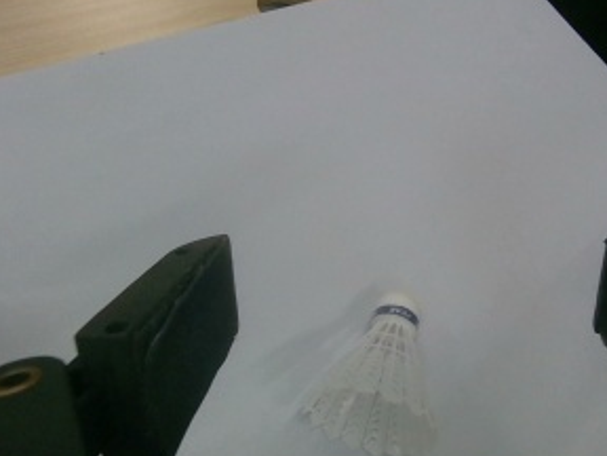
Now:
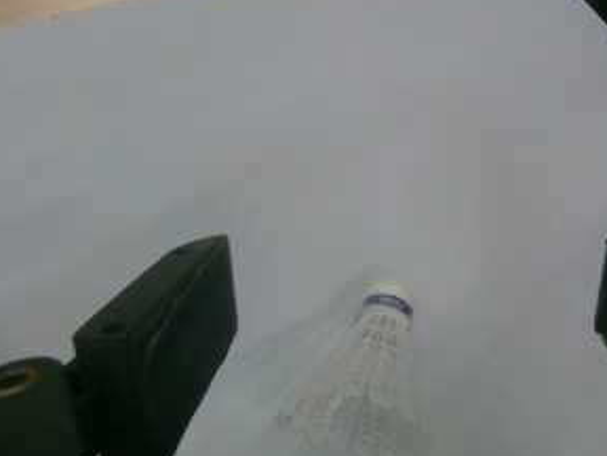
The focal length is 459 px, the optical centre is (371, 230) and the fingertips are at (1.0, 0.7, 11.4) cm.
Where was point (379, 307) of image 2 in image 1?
[388, 317]
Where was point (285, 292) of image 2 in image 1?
[303, 301]
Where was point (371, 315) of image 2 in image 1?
[382, 324]
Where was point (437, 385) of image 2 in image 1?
[441, 387]
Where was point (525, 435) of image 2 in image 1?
[523, 434]
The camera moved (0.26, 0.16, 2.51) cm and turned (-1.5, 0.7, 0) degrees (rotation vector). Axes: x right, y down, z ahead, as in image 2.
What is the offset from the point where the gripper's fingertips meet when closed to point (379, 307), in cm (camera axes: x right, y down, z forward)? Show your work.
Same point in image 1: (388, 317)
Lens distortion: small
Without the rotation = (388, 317) rotated by (1.5, -0.7, 0) degrees = (382, 305)
Shift in x = 382 - 379 = 3 px, too small to triangulate
Estimated depth ≈ 22.1 cm
Right of the camera = (x - centre x) × depth / focal length = (379 - 371) × 22.1 / 459 = 0.4 cm
Down from the camera = (y - centre y) × depth / focal length = (307 - 230) × 22.1 / 459 = 3.7 cm
Offset = (right, down, depth) - fingertips = (0.4, 3.7, 22.1) - (1.0, 0.7, 11.4) = (-0.6, 3.0, 10.7) cm
Between the fingers? no
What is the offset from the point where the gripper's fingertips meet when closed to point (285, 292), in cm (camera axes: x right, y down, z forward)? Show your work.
Same point in image 1: (303, 301)
Lens distortion: small
Without the rotation = (303, 301) rotated by (1.5, -0.7, 0) degrees = (298, 289)
Shift in x = 298 - 285 = 13 px
Pixels from centre = 298 - 371 = -73 px
Depth = (focal length × move right - pixels from centre × move ahead) / shift = (459 × 0.26 - (-73) × 2.51) / 13 = (119.34 - (-183.23)) / 13 = 302.57 / 13 = 23.3 cm
Right of the camera = (x - centre x) × depth / focal length = (285 - 371) × 23.3 / 459 = -4.4 cm
Down from the camera = (y - centre y) × depth / focal length = (292 - 230) × 23.3 / 459 = 3.1 cm
Offset = (right, down, depth) - fingertips = (-4.4, 3.1, 23.3) - (1.0, 0.7, 11.4) = (-5.4, 2.4, 11.9) cm
Between the fingers? no
